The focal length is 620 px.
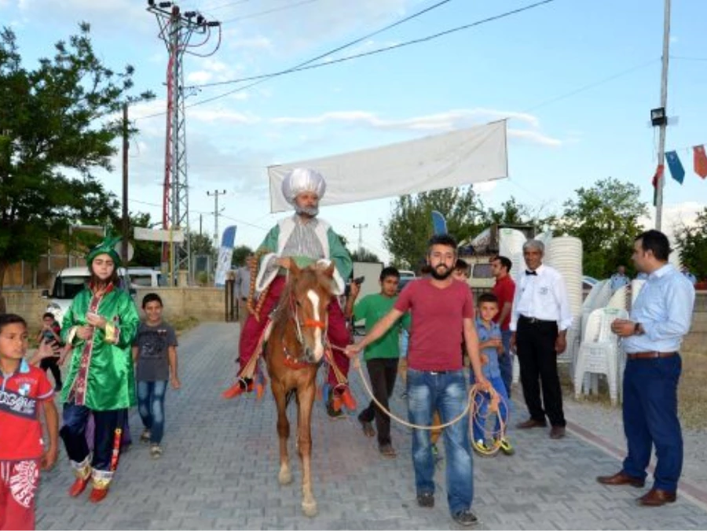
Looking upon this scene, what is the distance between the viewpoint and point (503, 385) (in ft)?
20.4

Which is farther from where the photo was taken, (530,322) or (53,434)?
(530,322)

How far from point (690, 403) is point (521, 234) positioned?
5301 millimetres

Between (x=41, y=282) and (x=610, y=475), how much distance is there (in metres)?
20.6

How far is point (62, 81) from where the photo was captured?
54.1 ft

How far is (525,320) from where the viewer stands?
690 cm

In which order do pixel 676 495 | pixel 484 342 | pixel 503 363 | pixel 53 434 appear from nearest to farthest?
pixel 53 434 < pixel 676 495 < pixel 484 342 < pixel 503 363

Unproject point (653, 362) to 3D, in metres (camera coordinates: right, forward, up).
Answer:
(2.31, 4.99, -0.74)

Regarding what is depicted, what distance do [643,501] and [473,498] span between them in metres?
1.27

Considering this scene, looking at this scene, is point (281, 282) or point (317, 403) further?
point (317, 403)

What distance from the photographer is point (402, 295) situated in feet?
15.4

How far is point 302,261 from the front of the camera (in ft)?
17.5

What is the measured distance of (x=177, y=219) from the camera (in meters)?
25.9

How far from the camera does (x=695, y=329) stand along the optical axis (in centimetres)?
1740

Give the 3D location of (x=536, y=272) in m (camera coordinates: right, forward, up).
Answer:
(1.96, 6.89, -0.08)

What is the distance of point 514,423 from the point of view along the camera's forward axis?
24.7ft

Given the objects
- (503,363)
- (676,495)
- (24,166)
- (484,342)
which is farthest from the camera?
(24,166)

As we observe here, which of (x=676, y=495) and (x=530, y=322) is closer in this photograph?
(x=676, y=495)

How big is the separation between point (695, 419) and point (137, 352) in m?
6.83

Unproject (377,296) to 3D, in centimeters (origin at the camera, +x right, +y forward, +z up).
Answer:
(25, 657, -33)

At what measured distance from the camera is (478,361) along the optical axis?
15.0 ft

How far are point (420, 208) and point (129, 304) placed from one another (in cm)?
3739

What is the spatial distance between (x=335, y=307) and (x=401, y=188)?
4863mm
